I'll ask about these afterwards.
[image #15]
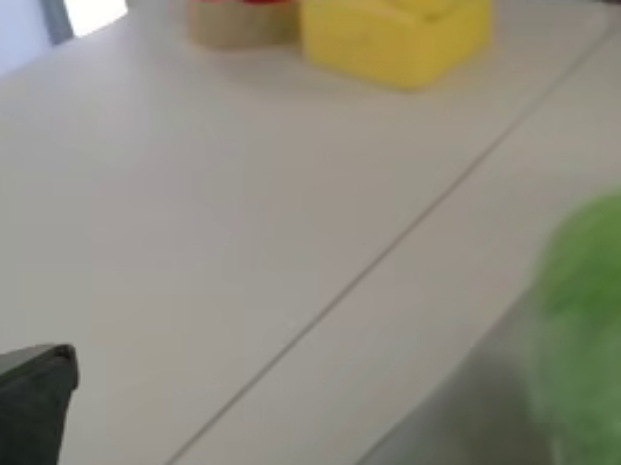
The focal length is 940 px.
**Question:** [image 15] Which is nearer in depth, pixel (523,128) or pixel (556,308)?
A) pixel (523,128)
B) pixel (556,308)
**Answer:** B)

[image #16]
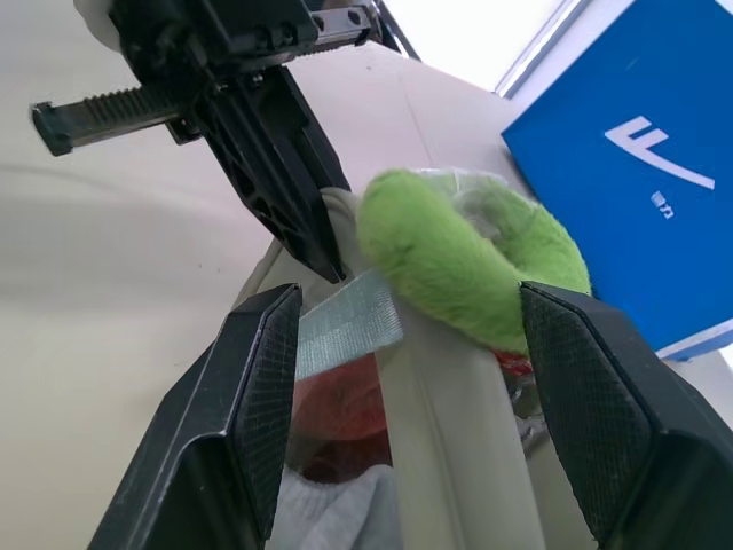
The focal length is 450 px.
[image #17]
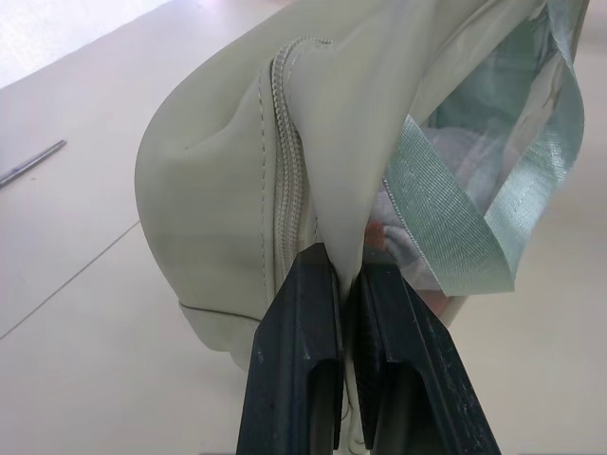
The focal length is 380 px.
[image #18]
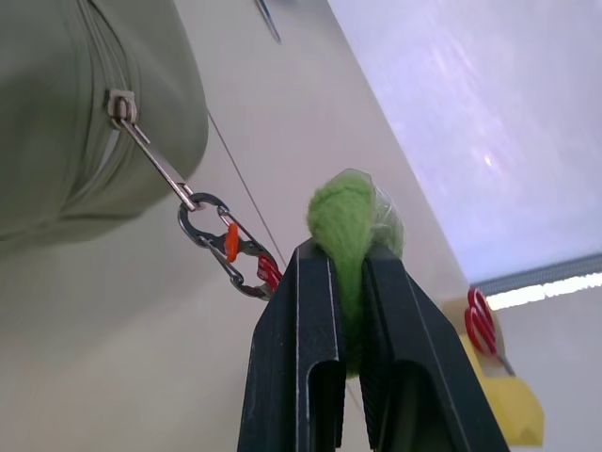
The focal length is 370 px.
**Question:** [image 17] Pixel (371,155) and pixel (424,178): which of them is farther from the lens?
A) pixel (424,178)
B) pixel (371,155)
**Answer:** A)

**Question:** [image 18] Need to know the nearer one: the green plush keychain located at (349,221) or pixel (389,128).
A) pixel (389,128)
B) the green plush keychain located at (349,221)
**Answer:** B)

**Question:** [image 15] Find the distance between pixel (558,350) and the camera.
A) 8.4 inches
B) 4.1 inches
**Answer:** B)

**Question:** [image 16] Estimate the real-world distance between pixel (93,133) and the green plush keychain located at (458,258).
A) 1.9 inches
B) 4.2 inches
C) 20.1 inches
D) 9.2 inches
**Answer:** B)

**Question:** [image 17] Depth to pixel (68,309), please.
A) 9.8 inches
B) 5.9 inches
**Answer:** A)

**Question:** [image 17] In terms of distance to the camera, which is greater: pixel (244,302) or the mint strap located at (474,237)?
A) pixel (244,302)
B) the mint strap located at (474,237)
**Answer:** A)

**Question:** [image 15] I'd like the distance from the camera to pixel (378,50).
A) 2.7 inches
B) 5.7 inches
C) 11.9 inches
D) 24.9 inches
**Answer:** D)

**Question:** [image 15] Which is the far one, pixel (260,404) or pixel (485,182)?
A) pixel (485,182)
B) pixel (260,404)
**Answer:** A)

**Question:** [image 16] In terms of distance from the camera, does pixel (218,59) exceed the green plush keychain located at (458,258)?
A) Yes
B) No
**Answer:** A)

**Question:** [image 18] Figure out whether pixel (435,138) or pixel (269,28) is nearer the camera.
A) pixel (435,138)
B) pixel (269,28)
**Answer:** B)

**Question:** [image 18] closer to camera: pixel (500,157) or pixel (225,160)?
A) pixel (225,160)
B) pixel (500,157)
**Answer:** A)

